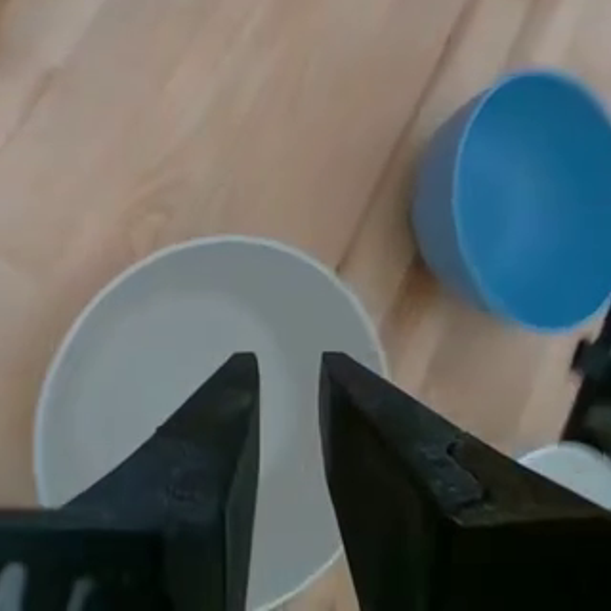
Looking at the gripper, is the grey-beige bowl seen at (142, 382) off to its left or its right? left
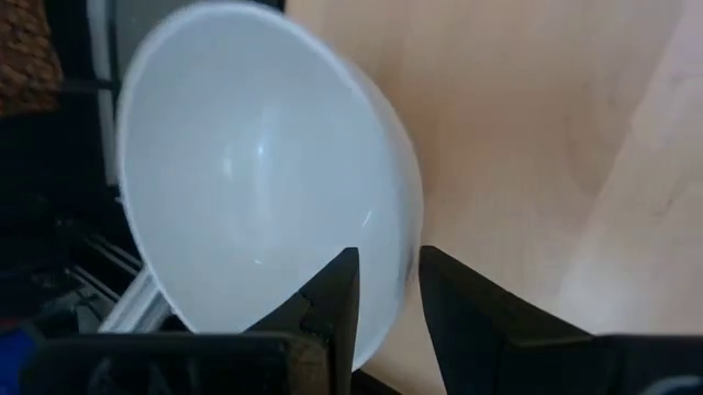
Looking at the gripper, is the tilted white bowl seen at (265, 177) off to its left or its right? left
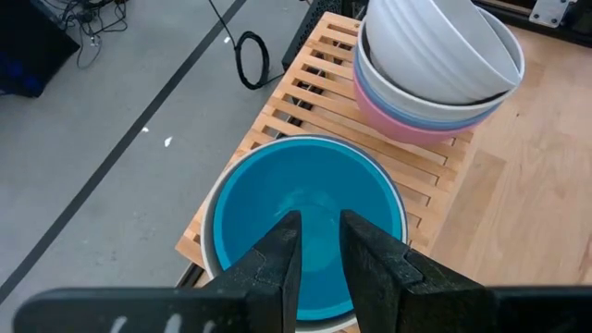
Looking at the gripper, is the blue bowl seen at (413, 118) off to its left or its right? right
